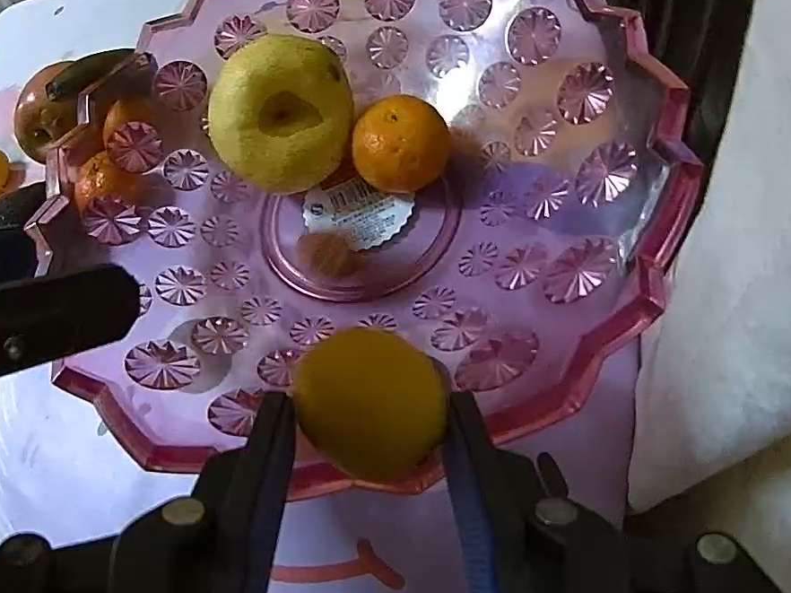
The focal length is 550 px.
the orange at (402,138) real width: 4 centimetres
